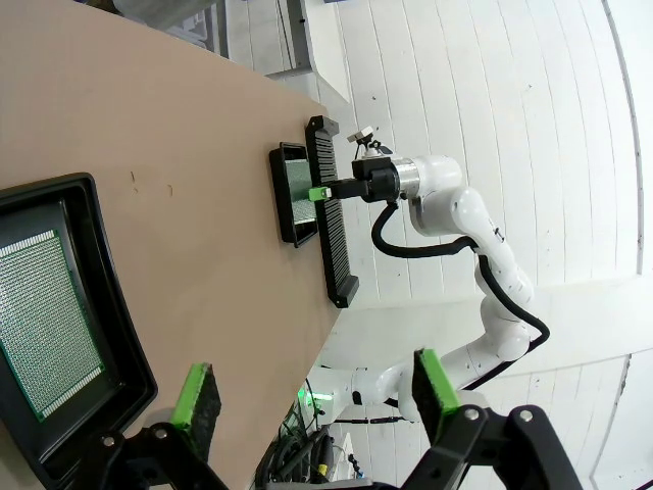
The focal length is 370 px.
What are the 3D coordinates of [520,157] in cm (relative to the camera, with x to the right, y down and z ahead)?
(106.0, -50.4, 178.3)

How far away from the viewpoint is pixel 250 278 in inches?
20.87

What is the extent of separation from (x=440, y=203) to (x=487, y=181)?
54.36 inches

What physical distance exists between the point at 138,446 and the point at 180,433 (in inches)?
0.54

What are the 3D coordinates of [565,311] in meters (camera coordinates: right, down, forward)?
(1.427, 0.367, 1.864)

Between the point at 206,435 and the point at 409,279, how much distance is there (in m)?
2.052

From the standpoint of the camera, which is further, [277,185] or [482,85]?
[482,85]

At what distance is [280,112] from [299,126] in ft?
0.377

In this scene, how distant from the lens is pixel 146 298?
316mm

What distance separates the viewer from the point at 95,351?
246mm

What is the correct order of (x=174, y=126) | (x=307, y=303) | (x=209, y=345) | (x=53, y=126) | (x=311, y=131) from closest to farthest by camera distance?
(x=53, y=126), (x=174, y=126), (x=209, y=345), (x=307, y=303), (x=311, y=131)

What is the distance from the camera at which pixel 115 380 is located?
0.857 ft

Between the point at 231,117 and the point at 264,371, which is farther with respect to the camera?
the point at 264,371

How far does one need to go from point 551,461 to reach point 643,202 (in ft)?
8.002

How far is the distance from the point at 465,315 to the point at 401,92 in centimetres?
131.2

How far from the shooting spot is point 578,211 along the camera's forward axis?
5.777 ft

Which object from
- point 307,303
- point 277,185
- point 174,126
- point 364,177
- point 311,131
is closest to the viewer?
point 174,126

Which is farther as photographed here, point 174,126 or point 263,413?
point 263,413

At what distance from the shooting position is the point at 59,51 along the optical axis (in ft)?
0.684

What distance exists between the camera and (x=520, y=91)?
170.8 cm

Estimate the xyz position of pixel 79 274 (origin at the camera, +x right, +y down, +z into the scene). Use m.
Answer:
(-0.189, 0.018, 0.238)

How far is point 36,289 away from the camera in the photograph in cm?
19.8

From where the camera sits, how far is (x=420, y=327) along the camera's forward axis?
2.102 m
